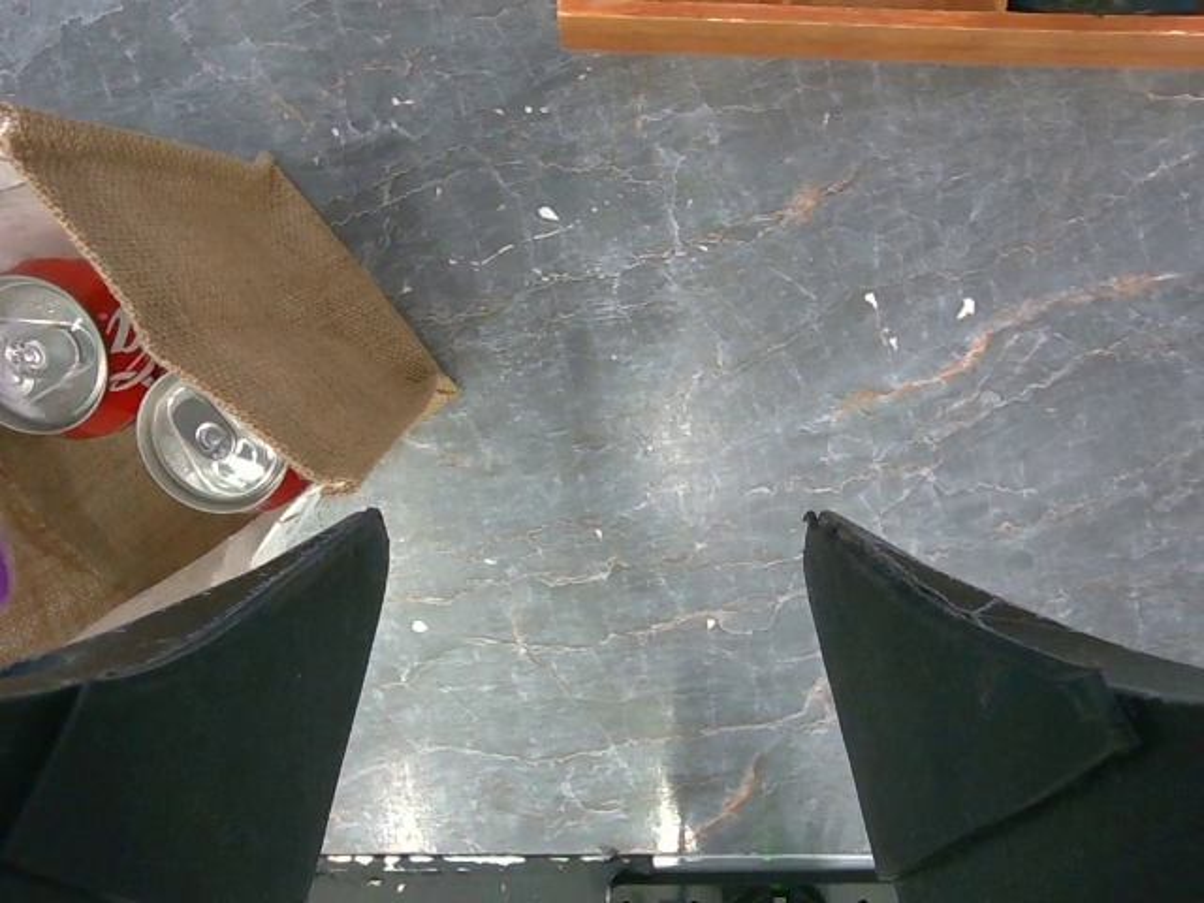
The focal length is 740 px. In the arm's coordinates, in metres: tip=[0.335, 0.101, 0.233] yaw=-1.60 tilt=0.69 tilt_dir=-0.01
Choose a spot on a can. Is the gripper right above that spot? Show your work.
Can: at (198, 452)
Where the gripper would land: (601, 400)
Error right in the image ≈ -0.140 m
Error up in the image ≈ -0.004 m
Image right, in the arm's axes = (cos(yaw), sin(yaw)) = (cos(-1.60), sin(-1.60)) = (-0.029, -1.000)
Image up, in the arm's axes = (-sin(yaw), cos(yaw)) = (1.000, -0.029)
Move = error right × image right + error up × image up = -0.140 × (-0.029, -1.000) + (-0.004) × (1.000, -0.029) = (0.000, 0.140) m
Goal = tip + move = (0.335, 0.101) + (0.000, 0.140) = (0.335, 0.241) m
Length of the move = √(0.000² + 0.140²) = 0.140 m
Lined up (within 0.02 m)? 0.140 ≥ 0.02, so no
